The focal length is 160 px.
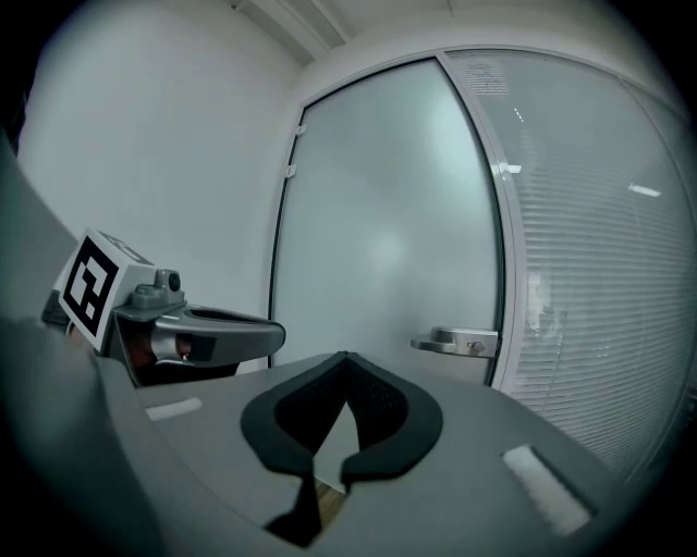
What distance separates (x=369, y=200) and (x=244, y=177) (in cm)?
70.5

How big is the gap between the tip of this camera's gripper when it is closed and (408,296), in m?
0.364

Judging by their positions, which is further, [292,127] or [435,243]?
[292,127]

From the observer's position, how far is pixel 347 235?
0.546m

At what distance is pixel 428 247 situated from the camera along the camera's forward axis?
0.410 m

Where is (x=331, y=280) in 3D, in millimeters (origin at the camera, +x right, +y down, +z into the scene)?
(-64, 17, 567)

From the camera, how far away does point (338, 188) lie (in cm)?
58.5

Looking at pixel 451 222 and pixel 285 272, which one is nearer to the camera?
pixel 451 222

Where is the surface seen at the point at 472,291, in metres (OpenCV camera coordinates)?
(0.298, 0.038, 0.347)

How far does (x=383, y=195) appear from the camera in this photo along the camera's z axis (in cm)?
48.6

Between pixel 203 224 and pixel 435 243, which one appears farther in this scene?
pixel 203 224

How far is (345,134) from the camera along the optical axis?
0.593 m

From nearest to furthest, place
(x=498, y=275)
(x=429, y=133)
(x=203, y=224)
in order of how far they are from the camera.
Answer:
(x=498, y=275)
(x=429, y=133)
(x=203, y=224)

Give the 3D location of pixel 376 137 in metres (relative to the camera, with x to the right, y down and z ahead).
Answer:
(0.100, -0.526, 0.513)

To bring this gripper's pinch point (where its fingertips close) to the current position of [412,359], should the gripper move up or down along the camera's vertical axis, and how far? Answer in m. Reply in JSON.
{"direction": "down", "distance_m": 0.181}

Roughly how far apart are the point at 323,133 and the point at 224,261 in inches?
31.89

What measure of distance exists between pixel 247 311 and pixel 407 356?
0.741 metres

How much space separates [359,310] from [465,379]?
0.355 metres

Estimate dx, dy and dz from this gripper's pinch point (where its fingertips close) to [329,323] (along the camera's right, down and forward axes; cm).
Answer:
(-6.5, 11.7, 45.3)

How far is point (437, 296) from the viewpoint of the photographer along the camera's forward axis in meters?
0.391

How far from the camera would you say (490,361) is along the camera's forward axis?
0.982ft

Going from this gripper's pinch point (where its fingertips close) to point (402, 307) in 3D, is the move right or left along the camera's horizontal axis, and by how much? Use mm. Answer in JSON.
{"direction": "right", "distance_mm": 152}

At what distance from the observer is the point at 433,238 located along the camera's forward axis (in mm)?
403

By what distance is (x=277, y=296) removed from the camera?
716 mm

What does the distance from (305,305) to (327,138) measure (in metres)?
0.778

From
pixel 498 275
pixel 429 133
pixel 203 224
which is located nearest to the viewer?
pixel 498 275

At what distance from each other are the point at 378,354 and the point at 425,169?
57.7 centimetres
